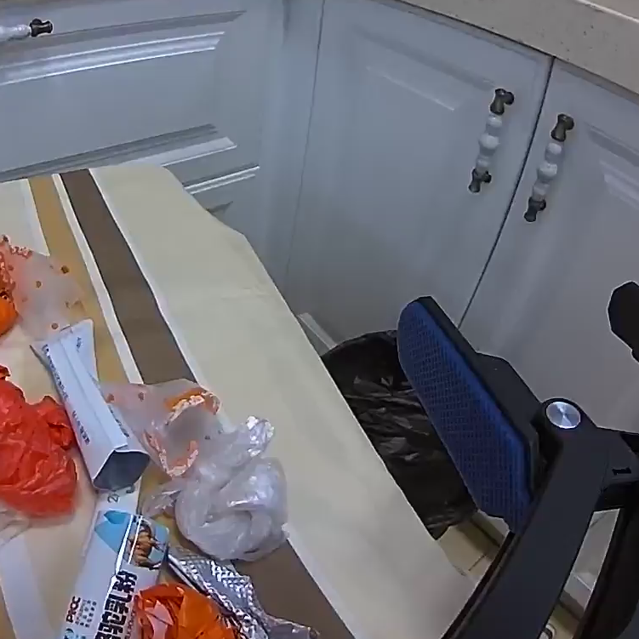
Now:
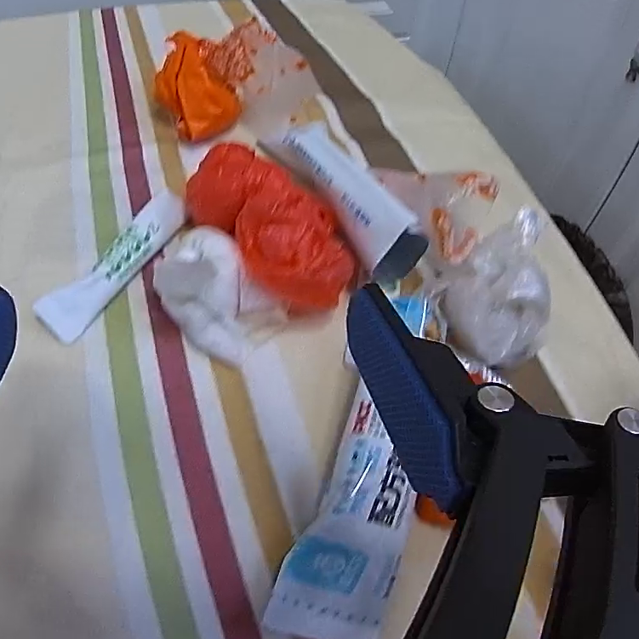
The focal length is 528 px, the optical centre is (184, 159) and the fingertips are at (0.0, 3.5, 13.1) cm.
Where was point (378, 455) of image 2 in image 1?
out of view
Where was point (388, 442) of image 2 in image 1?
[91, 632]
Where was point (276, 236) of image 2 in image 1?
out of view
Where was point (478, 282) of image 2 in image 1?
[202, 489]
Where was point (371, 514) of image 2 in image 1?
out of view
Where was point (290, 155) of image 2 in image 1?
[46, 363]
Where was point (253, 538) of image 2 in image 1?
out of view
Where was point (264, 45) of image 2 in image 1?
[18, 261]
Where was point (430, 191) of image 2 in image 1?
[145, 411]
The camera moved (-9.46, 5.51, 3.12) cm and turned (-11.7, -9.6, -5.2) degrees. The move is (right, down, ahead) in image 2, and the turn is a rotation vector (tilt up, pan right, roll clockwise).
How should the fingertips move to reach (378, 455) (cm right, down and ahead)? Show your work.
Match in image 1: out of view, so can't triangulate
Depth ≈ 14.9 cm
Right of the camera ≈ 6.5 cm
Down from the camera ≈ 10.0 cm
From the fingertips = (right, down, depth) - fingertips = (6.5, 10.0, 14.9) - (0.0, 3.5, 13.1) = (6.5, 6.5, 1.8) cm
If I closed now, would that point be between the fingertips? no
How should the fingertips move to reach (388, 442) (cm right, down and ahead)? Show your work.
Match in image 1: (91, 632)
Lens distortion: too large to triangulate
Depth ≈ 15.1 cm
Right of the camera ≈ 6.9 cm
Down from the camera ≈ 9.6 cm
From the fingertips = (right, down, depth) - fingertips = (6.9, 9.6, 15.1) - (0.0, 3.5, 13.1) = (6.9, 6.1, 2.0) cm
If I closed now, would that point be between the fingertips? no
